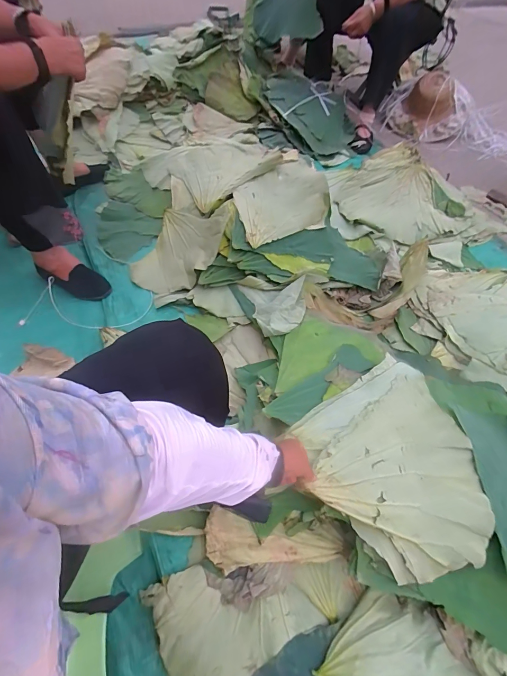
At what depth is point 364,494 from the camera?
571 millimetres

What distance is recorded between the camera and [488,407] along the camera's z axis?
26.86 inches

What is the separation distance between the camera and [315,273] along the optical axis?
87.5cm

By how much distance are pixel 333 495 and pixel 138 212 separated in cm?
105.6

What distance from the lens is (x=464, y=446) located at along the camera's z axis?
610mm

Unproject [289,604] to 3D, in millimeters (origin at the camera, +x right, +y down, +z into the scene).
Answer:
(65, 476, 611)

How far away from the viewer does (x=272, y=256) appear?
0.93 metres

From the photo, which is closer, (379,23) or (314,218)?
(314,218)

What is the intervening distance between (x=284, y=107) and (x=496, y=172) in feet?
3.04

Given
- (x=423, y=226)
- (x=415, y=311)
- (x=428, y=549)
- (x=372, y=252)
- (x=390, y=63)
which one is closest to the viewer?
(x=428, y=549)

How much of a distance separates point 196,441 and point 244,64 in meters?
1.68

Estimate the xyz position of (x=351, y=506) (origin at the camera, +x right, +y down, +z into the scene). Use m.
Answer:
(0.162, 0.278, 0.563)

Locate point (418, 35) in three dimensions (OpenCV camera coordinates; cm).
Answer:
(63.4, -116.0, 131.0)

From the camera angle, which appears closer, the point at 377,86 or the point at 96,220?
the point at 96,220

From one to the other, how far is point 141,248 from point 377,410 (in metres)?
0.87

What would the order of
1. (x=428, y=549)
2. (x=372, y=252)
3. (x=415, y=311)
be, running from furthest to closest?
1. (x=372, y=252)
2. (x=415, y=311)
3. (x=428, y=549)

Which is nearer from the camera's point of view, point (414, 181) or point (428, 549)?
point (428, 549)

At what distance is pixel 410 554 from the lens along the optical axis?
55.4 cm

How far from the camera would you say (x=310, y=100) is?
144.4 centimetres

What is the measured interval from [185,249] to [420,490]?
0.86 meters

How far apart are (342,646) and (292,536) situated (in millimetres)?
182

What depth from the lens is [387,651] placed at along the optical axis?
568 millimetres

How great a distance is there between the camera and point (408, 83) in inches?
60.21
